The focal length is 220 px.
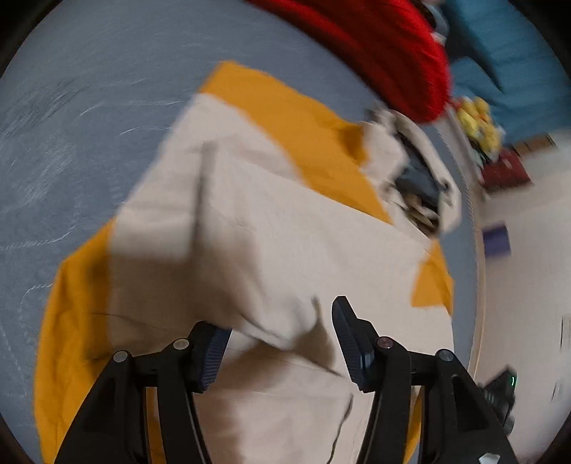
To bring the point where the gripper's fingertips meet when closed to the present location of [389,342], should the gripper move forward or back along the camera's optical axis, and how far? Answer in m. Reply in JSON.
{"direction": "back", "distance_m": 0.055}

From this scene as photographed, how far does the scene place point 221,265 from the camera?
5.16 inches

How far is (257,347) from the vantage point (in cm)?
14.7

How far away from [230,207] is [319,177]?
9.2cm

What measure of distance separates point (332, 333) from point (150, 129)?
0.774 feet

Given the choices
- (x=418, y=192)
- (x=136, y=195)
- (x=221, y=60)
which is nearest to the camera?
(x=136, y=195)

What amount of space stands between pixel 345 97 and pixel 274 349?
0.42 m

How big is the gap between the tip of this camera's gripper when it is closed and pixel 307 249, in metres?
0.05

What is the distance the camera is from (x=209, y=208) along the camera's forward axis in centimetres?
13.2

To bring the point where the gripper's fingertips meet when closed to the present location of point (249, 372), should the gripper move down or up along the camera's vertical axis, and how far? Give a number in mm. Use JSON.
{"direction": "down", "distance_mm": 61}

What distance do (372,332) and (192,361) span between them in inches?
2.98

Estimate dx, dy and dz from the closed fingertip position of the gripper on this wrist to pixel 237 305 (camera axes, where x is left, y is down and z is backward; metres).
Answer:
(0.029, 0.005, -0.001)

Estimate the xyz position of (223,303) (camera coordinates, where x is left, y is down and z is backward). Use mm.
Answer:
(38, 38, -129)

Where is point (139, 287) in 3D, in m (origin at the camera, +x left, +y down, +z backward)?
(0.085, 0.027, -0.105)

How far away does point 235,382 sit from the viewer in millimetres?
132

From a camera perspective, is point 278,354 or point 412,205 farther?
point 412,205

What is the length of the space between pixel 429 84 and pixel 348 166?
0.41 meters

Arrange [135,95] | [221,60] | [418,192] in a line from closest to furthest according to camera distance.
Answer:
[135,95]
[221,60]
[418,192]

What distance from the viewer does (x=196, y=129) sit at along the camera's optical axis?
5.46 inches

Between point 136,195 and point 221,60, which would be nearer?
point 136,195

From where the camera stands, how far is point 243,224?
14.1cm

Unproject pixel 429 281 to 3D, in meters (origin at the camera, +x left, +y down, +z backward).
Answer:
(-0.247, 0.066, -0.308)

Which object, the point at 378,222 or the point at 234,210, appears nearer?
the point at 234,210

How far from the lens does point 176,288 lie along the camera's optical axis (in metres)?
0.12

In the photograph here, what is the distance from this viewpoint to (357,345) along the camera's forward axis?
0.08m

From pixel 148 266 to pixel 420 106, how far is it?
24.48 inches

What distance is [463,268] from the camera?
1.916ft
